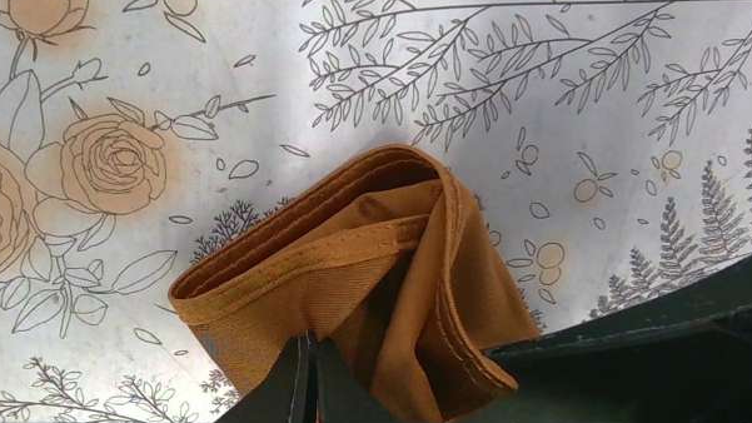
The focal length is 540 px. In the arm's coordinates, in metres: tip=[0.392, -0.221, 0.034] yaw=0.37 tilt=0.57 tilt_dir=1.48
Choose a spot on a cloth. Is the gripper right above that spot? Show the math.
Cloth: at (368, 268)
Where the gripper would land: (296, 311)
Offset right in the image: about 0.014 m
Offset up in the image: about 0.022 m
Image right, in the arm's axes = (cos(yaw), sin(yaw)) = (cos(0.37), sin(0.37)) = (0.932, 0.362)
Image up, in the arm's axes = (-sin(yaw), cos(yaw)) = (-0.362, 0.932)
Move = offset right * image right + offset up * image up = 0.014 * (0.932, 0.362) + 0.022 * (-0.362, 0.932) = (0.005, 0.026) m
Target = tip + move = (0.392, -0.221) + (0.005, 0.026) = (0.397, -0.195) m
Length of the move = sqrt(0.005^2 + 0.026^2) = 0.026 m
Lined up (within 0.02 m)? 0.026 >= 0.02, so no
